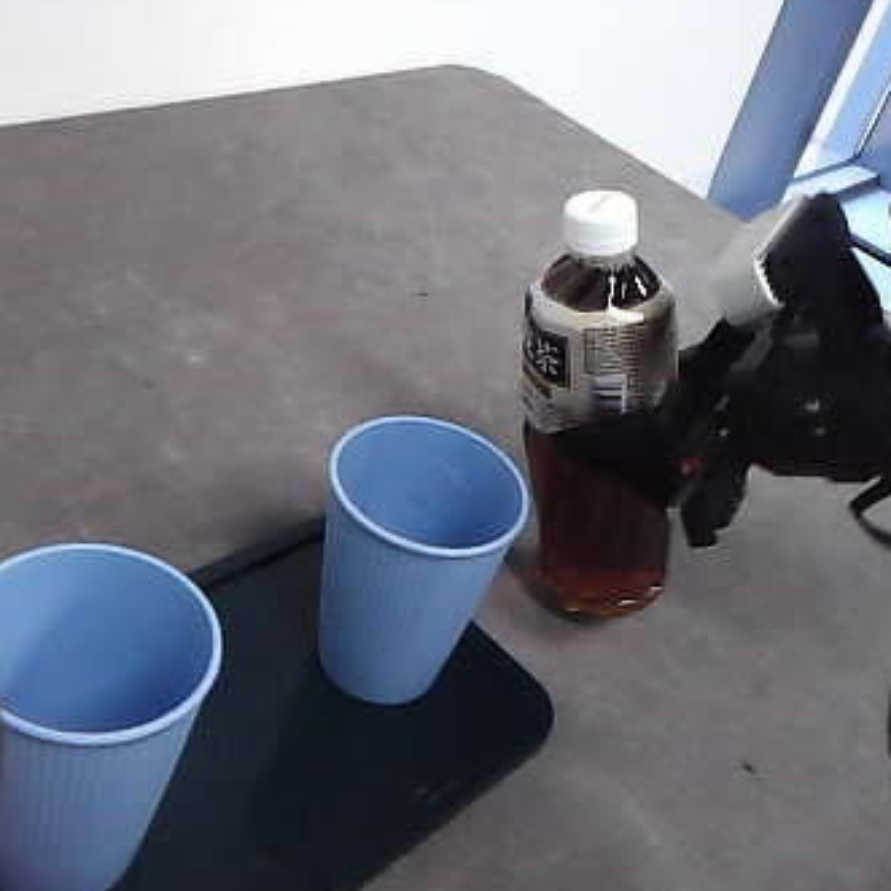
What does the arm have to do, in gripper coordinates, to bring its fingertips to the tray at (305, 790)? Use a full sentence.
The hand-frame displacement from the fingertips to the tray at (305, 790) is 5.9 centimeters left, 24.7 centimeters down and 31.0 centimeters forward.
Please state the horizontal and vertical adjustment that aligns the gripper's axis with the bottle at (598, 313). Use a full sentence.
The in-plane displacement from the gripper axis to the bottle at (598, 313) amounts to 6.2 centimeters right and 6.7 centimeters down.
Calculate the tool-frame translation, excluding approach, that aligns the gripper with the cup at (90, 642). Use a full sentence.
To line the gripper up with the cup at (90, 642) in its own frame, it should move 12.8 centimeters left and 15.7 centimeters down.
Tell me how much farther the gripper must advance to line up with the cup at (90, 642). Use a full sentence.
Moving straight along its axis, the tool tip reaches the level of the cup at (90, 642) after 27.5 centimeters.
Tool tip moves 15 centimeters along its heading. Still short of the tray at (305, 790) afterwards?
yes
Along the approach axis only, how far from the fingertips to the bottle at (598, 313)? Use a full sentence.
The approach depth from the fingertips to the bottle at (598, 313) is about 38.8 centimeters.
